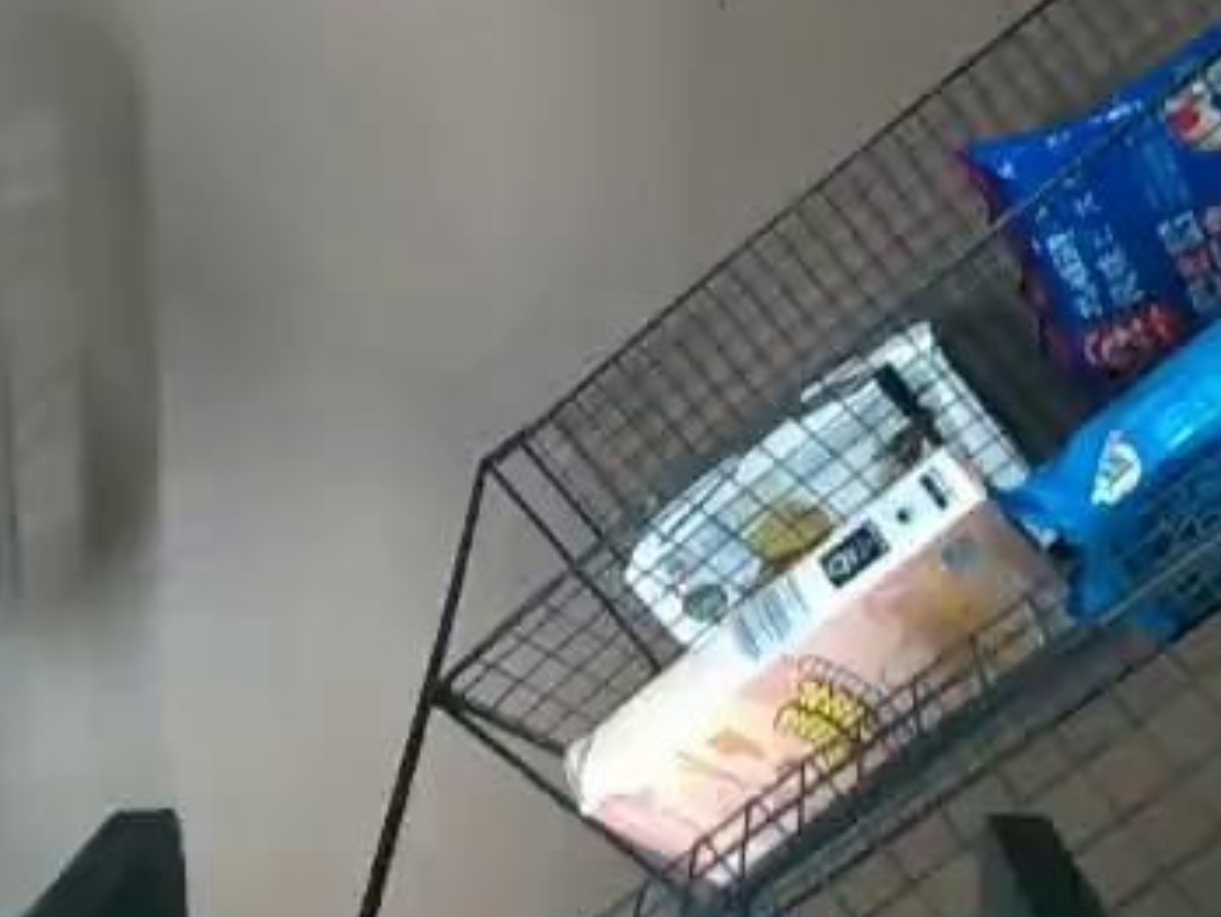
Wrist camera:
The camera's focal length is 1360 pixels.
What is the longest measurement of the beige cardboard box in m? 0.152
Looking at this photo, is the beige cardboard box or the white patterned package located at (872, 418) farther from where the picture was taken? white patterned package
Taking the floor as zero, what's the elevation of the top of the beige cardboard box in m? 0.207
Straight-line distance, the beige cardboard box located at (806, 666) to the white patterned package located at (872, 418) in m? 0.149
